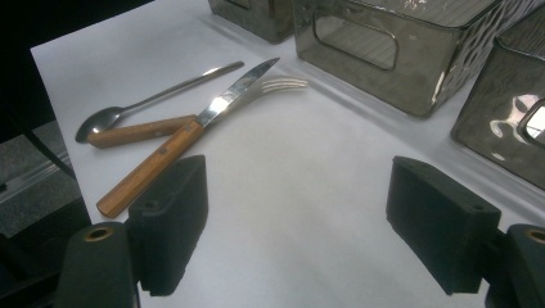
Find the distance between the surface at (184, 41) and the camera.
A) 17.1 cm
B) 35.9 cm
B) 35.9 cm
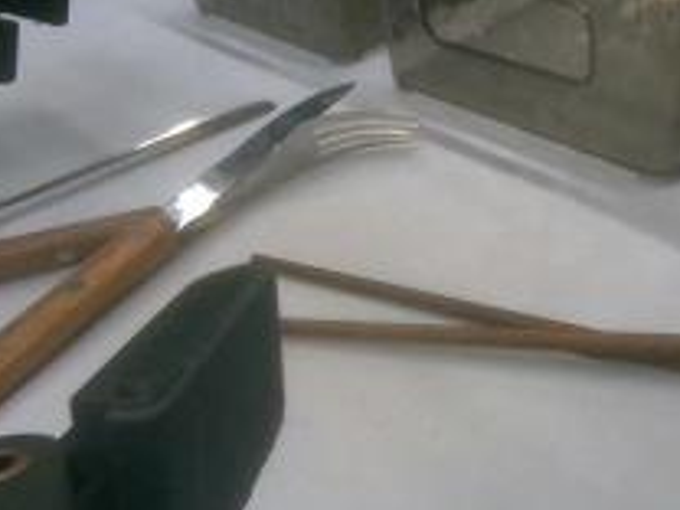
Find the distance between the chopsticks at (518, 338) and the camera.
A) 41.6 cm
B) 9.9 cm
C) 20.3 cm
C) 20.3 cm
